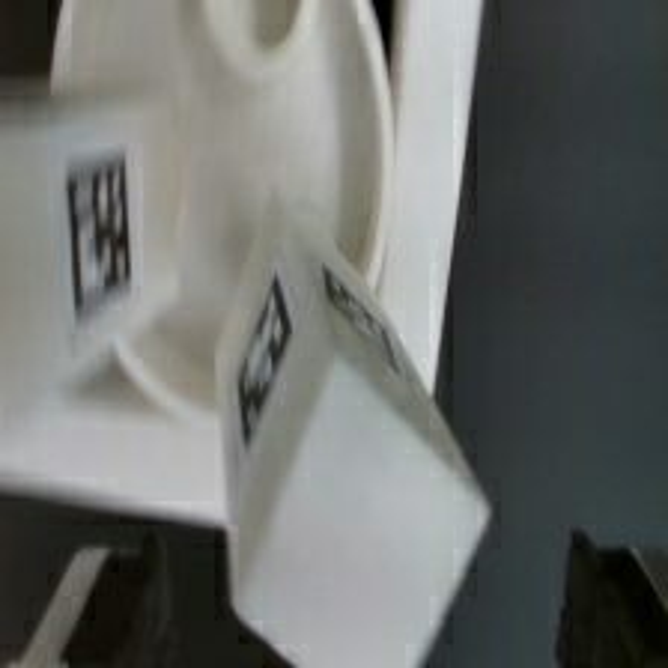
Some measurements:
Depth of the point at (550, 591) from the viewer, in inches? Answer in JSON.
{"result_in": 8.3}
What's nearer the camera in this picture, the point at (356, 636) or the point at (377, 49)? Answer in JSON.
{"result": "point at (356, 636)"}
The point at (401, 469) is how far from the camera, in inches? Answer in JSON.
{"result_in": 3.4}
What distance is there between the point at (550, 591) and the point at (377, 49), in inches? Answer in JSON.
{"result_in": 6.2}
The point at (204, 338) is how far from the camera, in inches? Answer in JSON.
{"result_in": 6.8}
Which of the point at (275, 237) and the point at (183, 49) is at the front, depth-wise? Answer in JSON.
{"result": "point at (275, 237)"}
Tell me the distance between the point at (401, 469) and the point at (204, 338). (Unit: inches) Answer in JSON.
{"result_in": 4.2}
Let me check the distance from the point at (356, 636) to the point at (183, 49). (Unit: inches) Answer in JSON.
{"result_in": 4.7}
